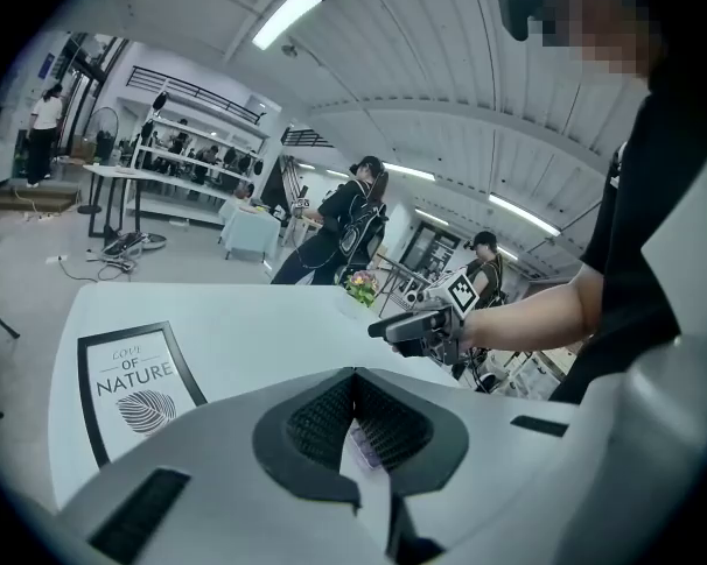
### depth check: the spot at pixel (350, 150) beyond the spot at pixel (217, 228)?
Yes

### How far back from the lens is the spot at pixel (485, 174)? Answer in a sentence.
In camera coordinates, the spot at pixel (485, 174) has a depth of 7.3 feet.

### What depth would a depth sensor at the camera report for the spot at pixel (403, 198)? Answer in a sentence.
The spot at pixel (403, 198) appears at a camera distance of 14.7 feet.

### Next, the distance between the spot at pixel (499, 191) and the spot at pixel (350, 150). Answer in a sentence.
The distance of the spot at pixel (499, 191) from the spot at pixel (350, 150) is about 11.3 feet.

